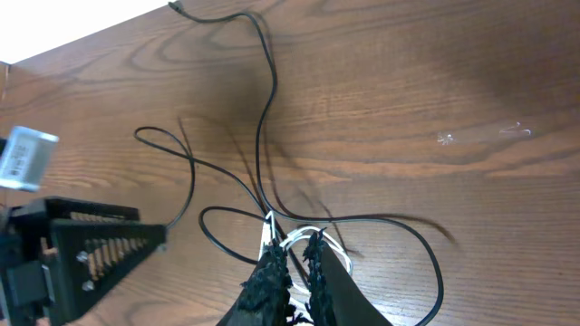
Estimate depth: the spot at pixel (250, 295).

6.4 cm, roughly.

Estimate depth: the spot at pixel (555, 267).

26.7 cm, roughly.

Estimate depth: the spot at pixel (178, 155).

48.7 cm, roughly.

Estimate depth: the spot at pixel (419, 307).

30.8 cm, roughly.

